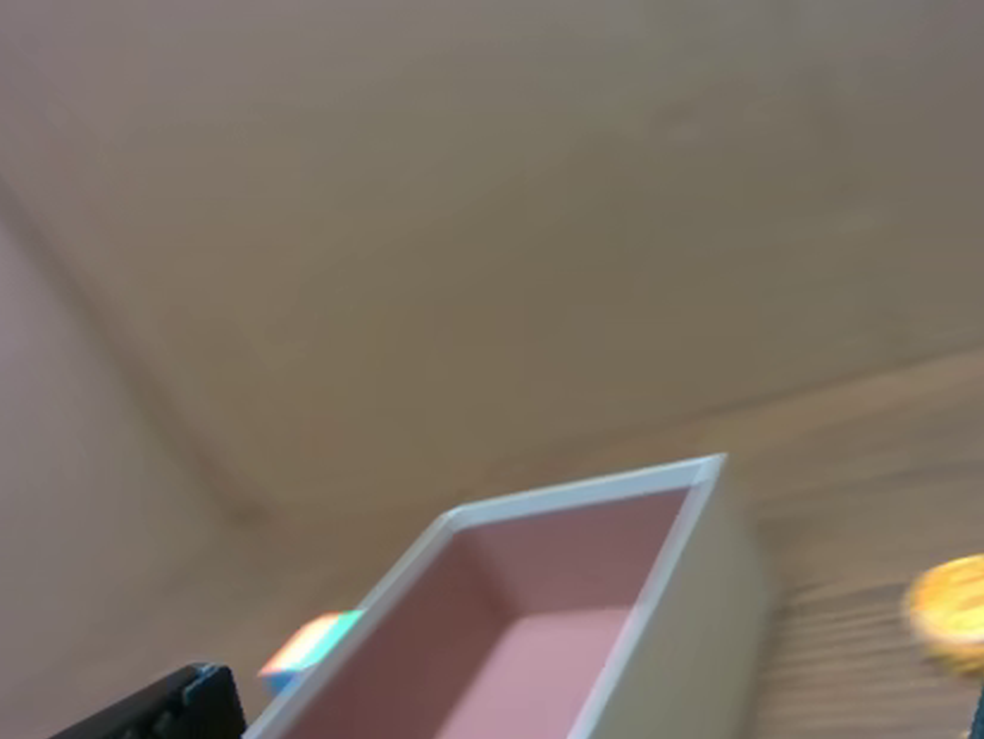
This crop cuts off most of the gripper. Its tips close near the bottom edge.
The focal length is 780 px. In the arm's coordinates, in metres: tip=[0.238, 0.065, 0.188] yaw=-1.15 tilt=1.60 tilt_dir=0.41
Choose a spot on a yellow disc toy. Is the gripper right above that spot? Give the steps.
Yellow disc toy: at (978, 599)
Going straight down, the gripper lands: below the image
Error right in the image ≈ 0.094 m
Error up in the image ≈ 0.201 m
Image right, in the arm's axes = (cos(yaw), sin(yaw)) = (cos(-1.15), sin(-1.15)) = (0.408, -0.913)
Image up, in the arm's axes = (-sin(yaw), cos(yaw)) = (0.913, 0.408)
Move = error right * image right + error up * image up = 0.094 * (0.408, -0.913) + 0.201 * (0.913, 0.408) = (0.222, -0.004) m
Goal = tip + move = (0.238, 0.065) + (0.222, -0.004) = (0.460, 0.061) m
Length of the move = sqrt(0.222^2 + (-0.004)^2) = 0.222 m
Lined up (within 0.02 m)? 0.222 >= 0.02, so no
